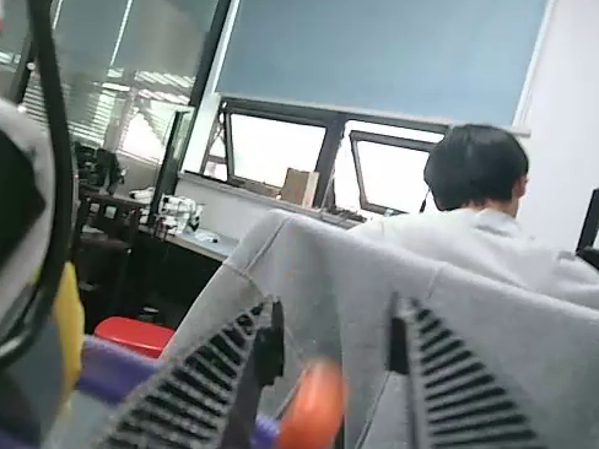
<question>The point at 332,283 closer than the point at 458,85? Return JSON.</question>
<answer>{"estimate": true}</answer>
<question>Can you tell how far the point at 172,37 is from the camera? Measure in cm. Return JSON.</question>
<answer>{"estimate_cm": 326}</answer>
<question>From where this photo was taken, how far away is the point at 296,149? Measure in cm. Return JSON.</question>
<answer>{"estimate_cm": 286}</answer>
